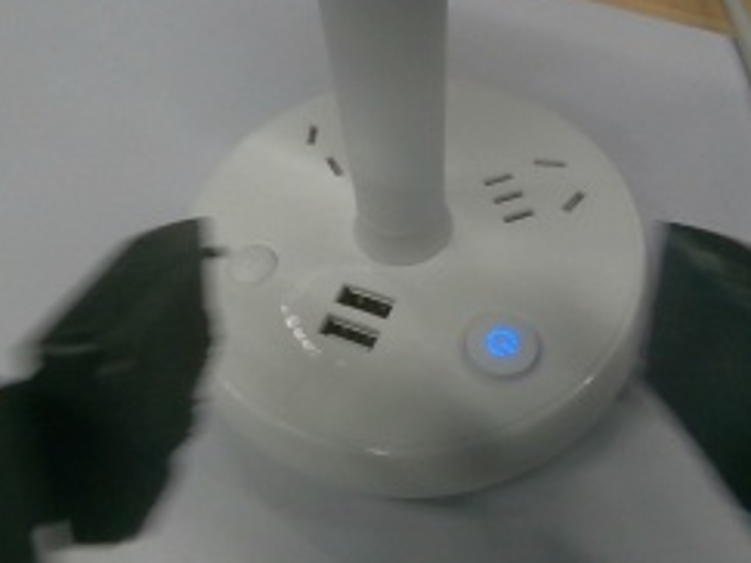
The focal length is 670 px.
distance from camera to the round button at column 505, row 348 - 0.143 m.
